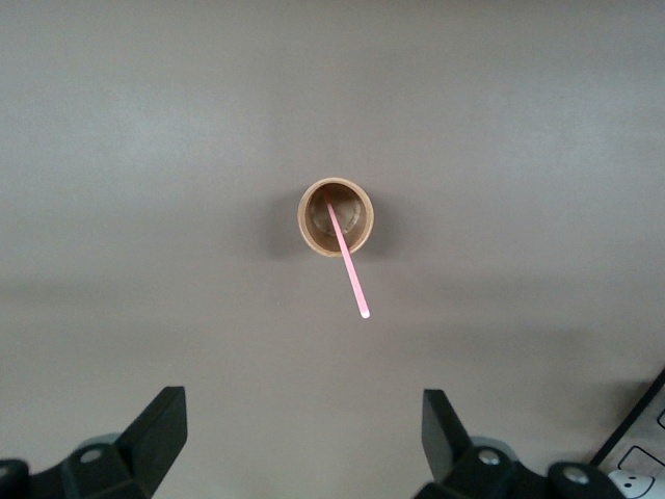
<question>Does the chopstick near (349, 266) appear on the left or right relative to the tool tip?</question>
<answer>Right.</answer>
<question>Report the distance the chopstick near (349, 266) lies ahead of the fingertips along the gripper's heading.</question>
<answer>About 0.230 meters.</answer>
